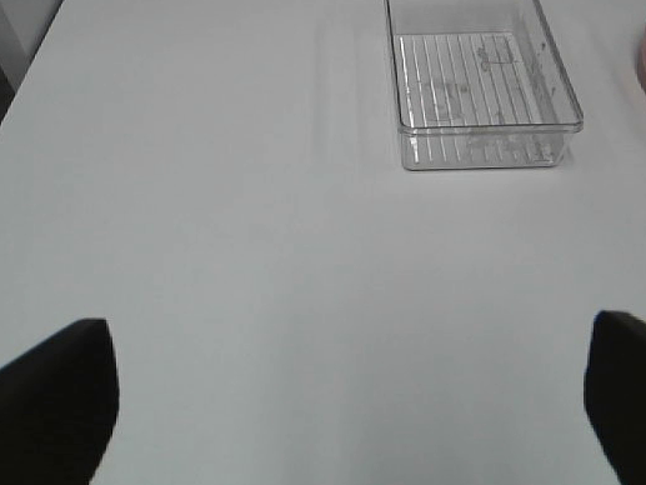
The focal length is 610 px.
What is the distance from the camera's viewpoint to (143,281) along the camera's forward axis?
418 mm

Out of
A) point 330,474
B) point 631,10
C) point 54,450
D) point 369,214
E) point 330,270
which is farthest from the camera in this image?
point 631,10

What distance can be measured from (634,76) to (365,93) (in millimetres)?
237

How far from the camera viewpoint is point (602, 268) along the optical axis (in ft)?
1.352

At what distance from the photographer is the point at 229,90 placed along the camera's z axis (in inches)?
20.81

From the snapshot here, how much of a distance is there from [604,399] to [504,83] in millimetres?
456

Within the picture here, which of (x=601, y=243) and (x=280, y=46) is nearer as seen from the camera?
(x=601, y=243)

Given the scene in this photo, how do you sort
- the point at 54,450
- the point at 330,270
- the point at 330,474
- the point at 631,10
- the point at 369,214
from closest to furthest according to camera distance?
1. the point at 54,450
2. the point at 330,474
3. the point at 330,270
4. the point at 369,214
5. the point at 631,10

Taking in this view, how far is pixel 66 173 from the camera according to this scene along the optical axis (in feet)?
1.566

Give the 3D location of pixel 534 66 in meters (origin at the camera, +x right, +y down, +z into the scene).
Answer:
(0.181, -0.151, 0.515)

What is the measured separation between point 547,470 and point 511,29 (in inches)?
15.62

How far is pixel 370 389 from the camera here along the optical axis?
14.48 inches

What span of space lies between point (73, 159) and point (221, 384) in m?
0.228

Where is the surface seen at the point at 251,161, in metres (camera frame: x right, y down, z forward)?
(-0.055, -0.063, 0.479)

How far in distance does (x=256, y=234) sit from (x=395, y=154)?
0.423ft

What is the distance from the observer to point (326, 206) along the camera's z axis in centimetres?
45.1

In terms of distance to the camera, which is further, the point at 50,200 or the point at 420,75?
the point at 420,75

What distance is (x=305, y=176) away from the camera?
1.537ft

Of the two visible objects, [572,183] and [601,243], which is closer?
[601,243]

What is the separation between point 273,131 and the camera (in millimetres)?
498

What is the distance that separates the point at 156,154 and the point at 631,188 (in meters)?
0.363

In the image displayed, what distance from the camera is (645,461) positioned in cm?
10.3

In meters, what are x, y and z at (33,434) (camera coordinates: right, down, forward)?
(-0.042, 0.028, 0.096)
